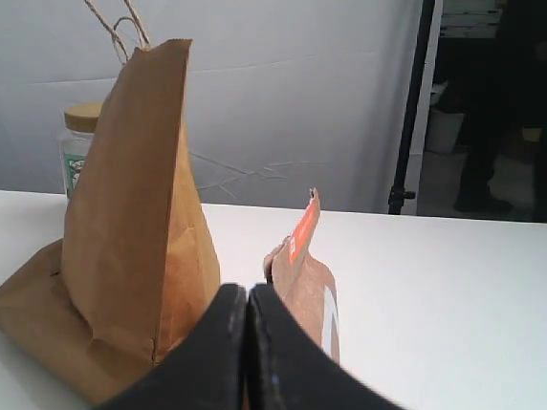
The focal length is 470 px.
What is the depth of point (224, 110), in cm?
90.1
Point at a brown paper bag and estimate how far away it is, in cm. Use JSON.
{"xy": [110, 296], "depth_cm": 32.7}
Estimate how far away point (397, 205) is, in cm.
90.4
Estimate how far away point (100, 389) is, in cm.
33.0
